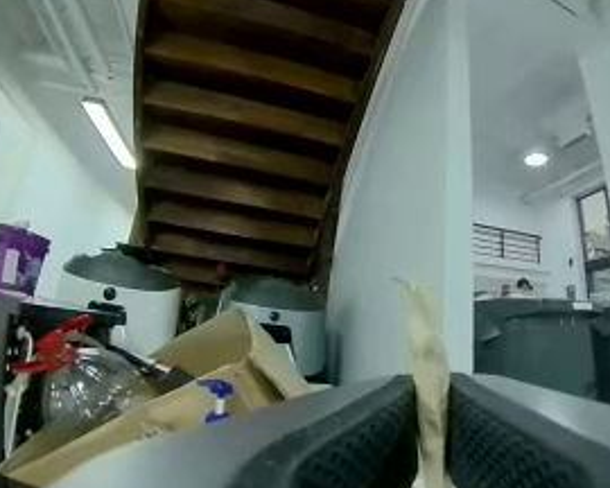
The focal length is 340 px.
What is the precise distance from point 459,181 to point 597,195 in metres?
6.938

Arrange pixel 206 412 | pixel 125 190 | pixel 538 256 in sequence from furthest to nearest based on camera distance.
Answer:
pixel 538 256
pixel 125 190
pixel 206 412

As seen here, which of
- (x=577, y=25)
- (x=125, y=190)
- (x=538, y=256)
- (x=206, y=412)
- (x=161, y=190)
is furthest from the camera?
(x=538, y=256)

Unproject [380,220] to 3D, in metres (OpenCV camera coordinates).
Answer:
(0.353, -0.113, 1.601)

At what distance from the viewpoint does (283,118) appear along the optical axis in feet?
6.226

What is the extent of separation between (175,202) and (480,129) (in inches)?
205.68

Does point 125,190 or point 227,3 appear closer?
point 227,3

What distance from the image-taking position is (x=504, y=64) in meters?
3.912

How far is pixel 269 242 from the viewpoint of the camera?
2522mm

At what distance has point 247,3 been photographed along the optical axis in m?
1.514

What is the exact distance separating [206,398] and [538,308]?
955mm

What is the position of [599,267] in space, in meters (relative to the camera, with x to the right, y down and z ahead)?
(5.383, 0.571, 4.757)

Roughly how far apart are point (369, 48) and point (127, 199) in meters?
3.354

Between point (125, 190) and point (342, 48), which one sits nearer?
point (342, 48)

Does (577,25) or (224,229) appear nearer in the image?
(577,25)

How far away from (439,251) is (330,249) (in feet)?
5.915

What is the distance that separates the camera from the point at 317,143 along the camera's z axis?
1.934 m

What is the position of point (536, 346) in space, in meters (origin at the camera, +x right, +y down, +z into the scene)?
(0.708, 0.352, 0.894)

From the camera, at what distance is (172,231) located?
2571 mm

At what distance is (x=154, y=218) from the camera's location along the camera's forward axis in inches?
94.22

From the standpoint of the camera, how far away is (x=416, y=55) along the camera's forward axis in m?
1.435

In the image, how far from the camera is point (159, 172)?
221.8 cm

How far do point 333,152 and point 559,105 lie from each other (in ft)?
16.647
